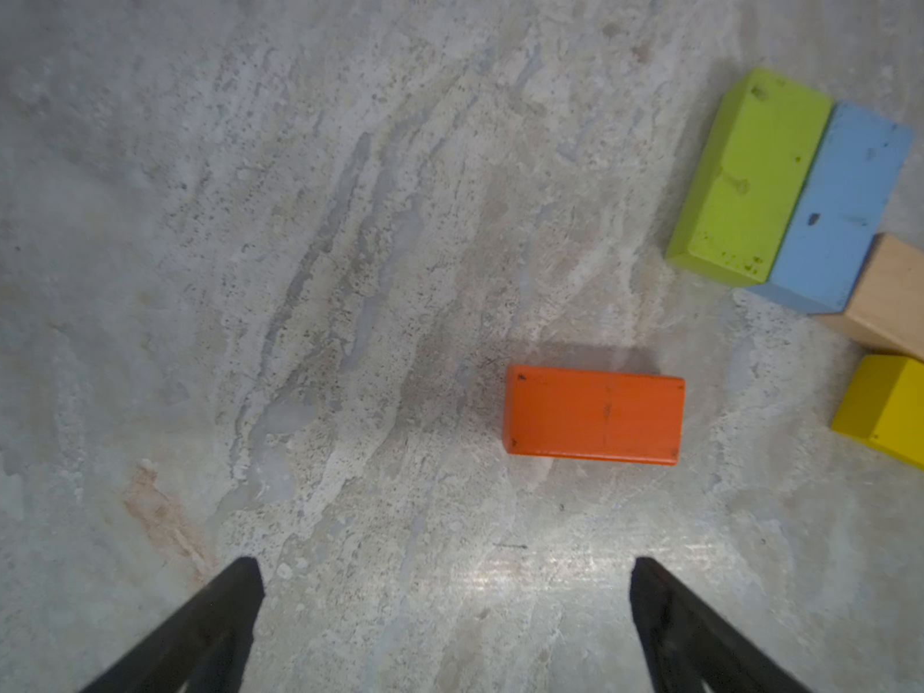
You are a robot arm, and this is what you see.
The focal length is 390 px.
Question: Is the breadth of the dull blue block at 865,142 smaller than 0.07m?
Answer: yes

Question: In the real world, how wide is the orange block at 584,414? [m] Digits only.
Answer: 0.028

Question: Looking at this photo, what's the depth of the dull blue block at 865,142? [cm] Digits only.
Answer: 12.8

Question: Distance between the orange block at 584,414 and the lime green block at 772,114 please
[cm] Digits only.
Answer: 11.1

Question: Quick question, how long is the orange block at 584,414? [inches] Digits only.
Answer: 2.4

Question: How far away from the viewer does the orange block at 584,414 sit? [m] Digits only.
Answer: 0.132

